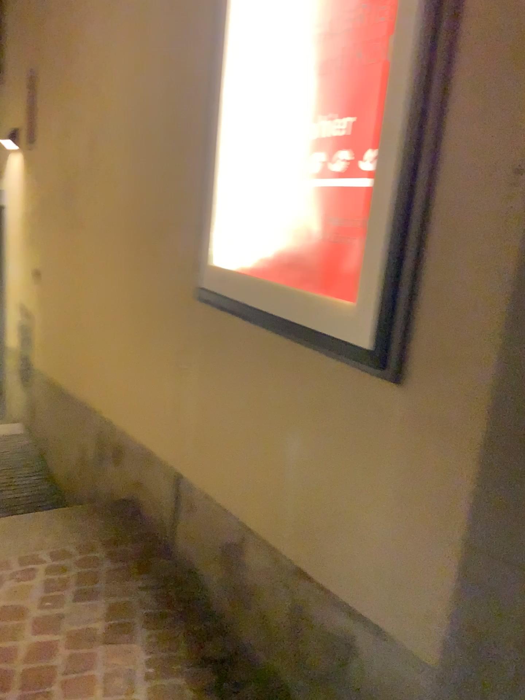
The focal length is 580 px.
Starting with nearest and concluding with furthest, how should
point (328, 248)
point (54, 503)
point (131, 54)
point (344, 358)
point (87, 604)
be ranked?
point (344, 358), point (328, 248), point (87, 604), point (131, 54), point (54, 503)

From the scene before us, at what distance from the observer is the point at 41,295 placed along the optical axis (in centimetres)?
445

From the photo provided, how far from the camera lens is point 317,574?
1.42m

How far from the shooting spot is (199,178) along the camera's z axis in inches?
76.6

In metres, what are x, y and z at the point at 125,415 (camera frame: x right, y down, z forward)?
(-0.64, 0.35, 2.73)

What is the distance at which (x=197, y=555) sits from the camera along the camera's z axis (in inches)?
80.7

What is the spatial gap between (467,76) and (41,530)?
2337 millimetres

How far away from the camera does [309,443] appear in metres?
1.43

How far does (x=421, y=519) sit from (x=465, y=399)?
26 centimetres

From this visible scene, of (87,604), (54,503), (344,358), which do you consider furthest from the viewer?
(54,503)

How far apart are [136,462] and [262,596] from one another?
43.6 inches

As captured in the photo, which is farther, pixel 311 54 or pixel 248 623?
pixel 248 623

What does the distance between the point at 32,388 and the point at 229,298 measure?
351cm

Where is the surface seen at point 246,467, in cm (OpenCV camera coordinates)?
(-5, 37, 172)

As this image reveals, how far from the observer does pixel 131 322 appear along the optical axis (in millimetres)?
2666

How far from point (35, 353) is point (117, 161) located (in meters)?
2.36

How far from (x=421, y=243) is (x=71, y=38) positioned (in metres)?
3.23

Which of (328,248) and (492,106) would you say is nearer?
(492,106)

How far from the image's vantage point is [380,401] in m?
1.21

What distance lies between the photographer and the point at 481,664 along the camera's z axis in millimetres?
1048

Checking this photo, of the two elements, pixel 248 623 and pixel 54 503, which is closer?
pixel 248 623

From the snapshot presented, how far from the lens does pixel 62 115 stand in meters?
3.75

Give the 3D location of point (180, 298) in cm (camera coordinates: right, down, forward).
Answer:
(-30, -16, 216)
